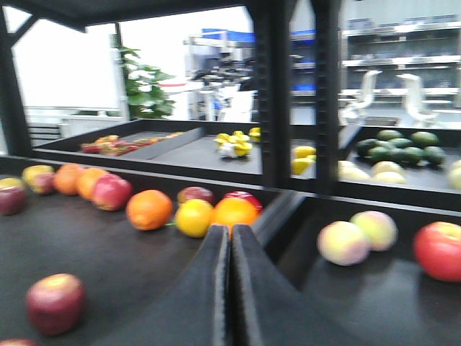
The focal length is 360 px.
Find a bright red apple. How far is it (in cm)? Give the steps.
Location: (112, 191)
Opposite edges: (103, 209), (119, 176)
Span in the image = sqrt((119 - 103)^2 + (209 - 176)^2) = 37 px
True span ≈ 9.4 cm
Depth = focal length * true span / span in the image = 360 * 9.4 / 37 = 91.5 cm
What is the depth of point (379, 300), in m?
0.56
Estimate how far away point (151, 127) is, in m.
2.01
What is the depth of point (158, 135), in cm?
191.0
